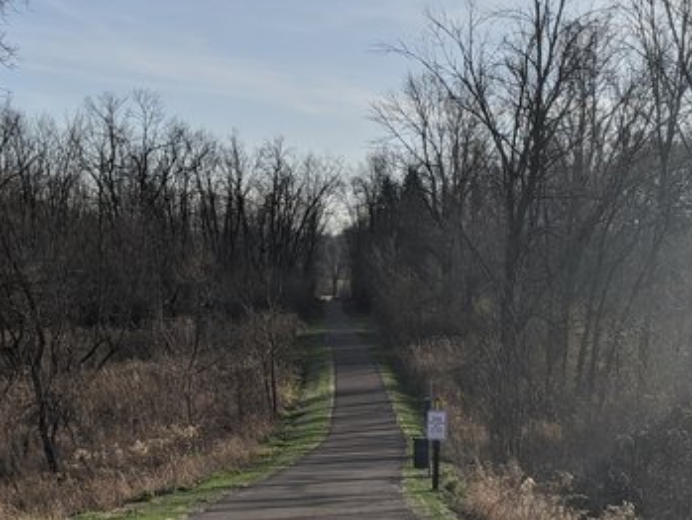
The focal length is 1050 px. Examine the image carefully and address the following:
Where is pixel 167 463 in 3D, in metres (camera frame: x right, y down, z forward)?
(-4.80, 5.47, 27.85)

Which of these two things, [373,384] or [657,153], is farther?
[373,384]

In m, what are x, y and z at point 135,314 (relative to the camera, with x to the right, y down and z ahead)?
(-12.77, 3.38, 64.10)

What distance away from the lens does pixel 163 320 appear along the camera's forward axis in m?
57.4

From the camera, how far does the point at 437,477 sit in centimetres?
2165

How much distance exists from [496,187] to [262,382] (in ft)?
45.0

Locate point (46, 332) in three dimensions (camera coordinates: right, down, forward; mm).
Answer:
(-9893, 2429, 34840)

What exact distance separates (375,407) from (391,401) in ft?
6.89

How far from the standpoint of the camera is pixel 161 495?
21.0 metres

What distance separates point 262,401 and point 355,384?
9033 millimetres

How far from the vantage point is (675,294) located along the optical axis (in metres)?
40.6

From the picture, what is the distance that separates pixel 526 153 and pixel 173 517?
2076 cm

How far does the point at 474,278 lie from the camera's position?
54.5 metres

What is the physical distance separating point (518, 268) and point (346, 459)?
33.5 feet

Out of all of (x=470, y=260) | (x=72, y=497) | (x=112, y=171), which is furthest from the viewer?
(x=112, y=171)

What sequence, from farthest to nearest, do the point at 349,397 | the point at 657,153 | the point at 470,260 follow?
the point at 470,260
the point at 349,397
the point at 657,153

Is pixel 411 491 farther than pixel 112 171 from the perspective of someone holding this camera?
No

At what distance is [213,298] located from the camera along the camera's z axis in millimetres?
57669

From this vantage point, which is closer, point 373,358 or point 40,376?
point 40,376

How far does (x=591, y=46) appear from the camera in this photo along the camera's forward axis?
33.6 m

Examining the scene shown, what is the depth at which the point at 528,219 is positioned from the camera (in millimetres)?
38782

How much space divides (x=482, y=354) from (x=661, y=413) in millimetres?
10381

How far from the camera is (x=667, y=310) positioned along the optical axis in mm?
41286
